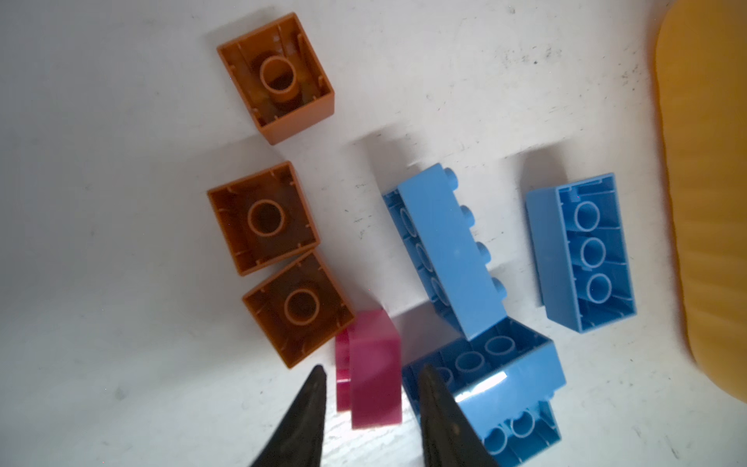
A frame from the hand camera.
the blue brick at [574, 211] overall length ... 6.3 centimetres
est. distance the brown-orange studded plastic brick at [260, 208] to the blue brick at [574, 211] ... 13.5 centimetres
